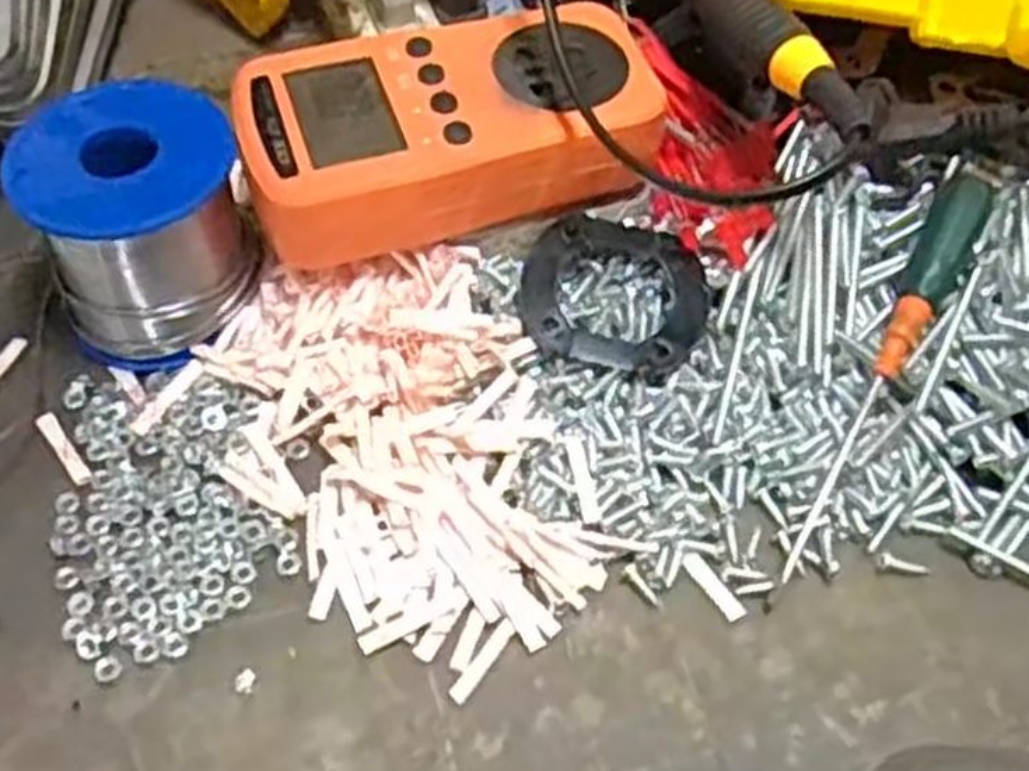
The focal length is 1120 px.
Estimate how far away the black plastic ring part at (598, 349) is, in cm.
35.0
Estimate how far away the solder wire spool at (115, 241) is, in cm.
34.5
